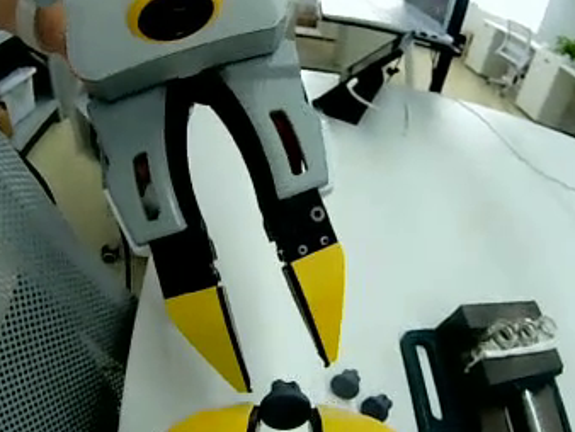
Q1. Of the two, the vise at x=490, y=417 and the point at x=315, y=38, which is closest to the camera?
(1) the vise at x=490, y=417 (2) the point at x=315, y=38
A1. (1) the vise at x=490, y=417

Q2. Judging from the image, how far is the vise at x=490, y=417 from the point at x=118, y=341?
(1) 25.4 cm (2) 69.9 cm (3) 42.2 cm
A2. (1) 25.4 cm

Q3. How far does the point at x=259, y=264 lie from the point of view of this shot?
(1) 14.9 cm (2) 27.3 cm
A3. (2) 27.3 cm

Q4. What's the distance from my viewpoint to the point at x=232, y=400?
(1) 41.5 cm (2) 19.1 cm
A4. (2) 19.1 cm

Q5. does the point at x=385, y=286 exceed 39 cm in distance from the camera
(1) Yes (2) No
A5. (2) No

